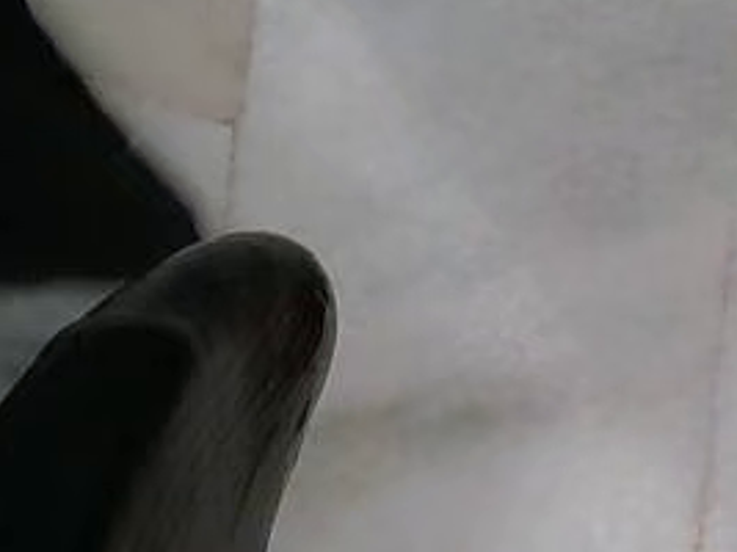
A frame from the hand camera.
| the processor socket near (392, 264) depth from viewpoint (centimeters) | no processor socket in view |
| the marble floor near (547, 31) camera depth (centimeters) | 72 |
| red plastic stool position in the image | can't see any red plastic stool |
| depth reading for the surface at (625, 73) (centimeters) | 71 |
